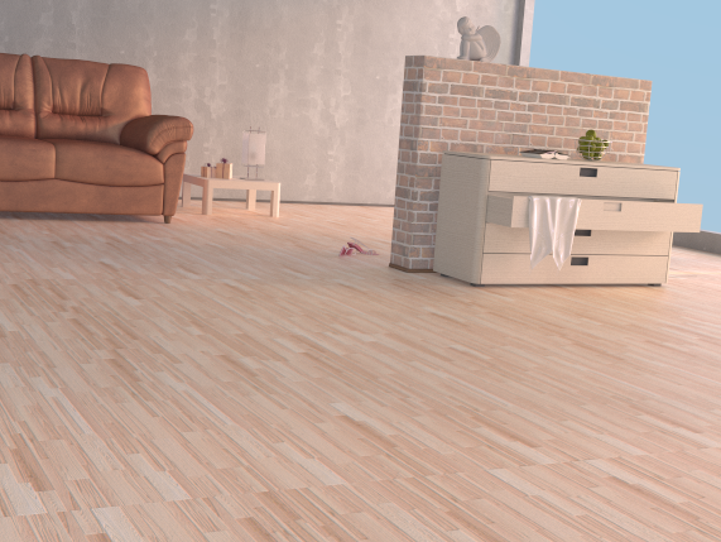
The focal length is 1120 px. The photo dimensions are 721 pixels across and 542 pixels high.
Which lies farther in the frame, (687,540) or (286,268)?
(286,268)

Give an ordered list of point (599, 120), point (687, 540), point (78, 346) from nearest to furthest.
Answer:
point (687, 540), point (78, 346), point (599, 120)

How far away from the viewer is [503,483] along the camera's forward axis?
2.36m

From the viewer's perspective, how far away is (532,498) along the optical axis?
7.47 ft

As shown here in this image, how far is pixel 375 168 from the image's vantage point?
31.0ft

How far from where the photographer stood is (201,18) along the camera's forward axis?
339 inches

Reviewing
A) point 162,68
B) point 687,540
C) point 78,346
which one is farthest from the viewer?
point 162,68

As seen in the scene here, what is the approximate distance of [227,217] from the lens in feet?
24.9

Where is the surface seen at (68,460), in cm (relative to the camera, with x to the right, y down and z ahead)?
(-60, 39, 234)

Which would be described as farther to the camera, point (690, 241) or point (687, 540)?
point (690, 241)

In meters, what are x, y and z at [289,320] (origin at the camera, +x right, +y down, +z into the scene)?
(-0.25, 0.18, 4.06)

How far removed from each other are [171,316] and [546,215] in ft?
6.12

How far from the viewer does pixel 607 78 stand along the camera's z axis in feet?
19.3

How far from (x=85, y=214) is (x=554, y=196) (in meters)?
3.18

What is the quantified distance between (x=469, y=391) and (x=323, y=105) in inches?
246

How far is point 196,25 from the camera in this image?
861 cm

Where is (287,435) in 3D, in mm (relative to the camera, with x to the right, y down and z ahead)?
(-170, 383, 2621)

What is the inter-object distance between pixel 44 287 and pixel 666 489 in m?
2.78

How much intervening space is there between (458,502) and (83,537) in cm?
73

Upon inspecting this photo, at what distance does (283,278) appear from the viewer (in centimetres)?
505

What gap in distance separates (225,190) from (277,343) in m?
5.39

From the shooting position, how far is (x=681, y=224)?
212 inches

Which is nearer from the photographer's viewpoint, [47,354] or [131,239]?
[47,354]
